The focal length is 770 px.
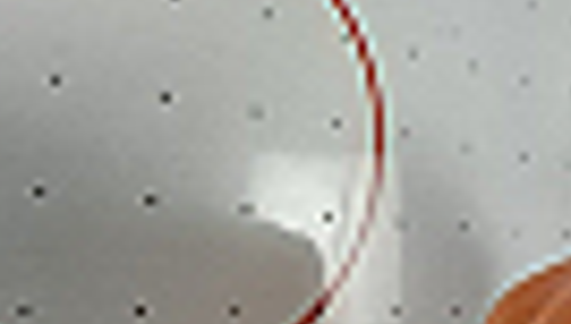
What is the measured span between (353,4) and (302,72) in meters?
0.027

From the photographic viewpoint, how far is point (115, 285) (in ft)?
0.613

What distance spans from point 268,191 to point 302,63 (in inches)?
1.43

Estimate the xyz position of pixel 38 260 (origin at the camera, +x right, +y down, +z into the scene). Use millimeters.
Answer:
(-54, 21, 178)

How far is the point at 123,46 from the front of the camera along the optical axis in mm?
187

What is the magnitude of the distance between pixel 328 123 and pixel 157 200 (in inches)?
2.07

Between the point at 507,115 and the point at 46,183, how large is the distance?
14.7 cm

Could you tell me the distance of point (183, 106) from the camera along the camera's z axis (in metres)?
0.195

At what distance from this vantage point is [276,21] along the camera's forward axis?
207 mm

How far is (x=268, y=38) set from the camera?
0.675ft

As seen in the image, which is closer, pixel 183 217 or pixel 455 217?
pixel 183 217

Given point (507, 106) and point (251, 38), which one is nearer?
point (251, 38)

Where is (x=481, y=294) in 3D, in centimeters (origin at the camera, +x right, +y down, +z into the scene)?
(6.3, 4.2, 24.5)

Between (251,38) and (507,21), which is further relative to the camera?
(507,21)

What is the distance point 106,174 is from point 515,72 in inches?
5.54

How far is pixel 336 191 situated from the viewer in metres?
0.217

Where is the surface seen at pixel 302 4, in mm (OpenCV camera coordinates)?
(5, -44, 211)

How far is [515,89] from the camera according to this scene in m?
0.253

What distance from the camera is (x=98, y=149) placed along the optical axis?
0.184 metres

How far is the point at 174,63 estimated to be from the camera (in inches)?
7.60

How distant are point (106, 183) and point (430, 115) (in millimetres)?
100
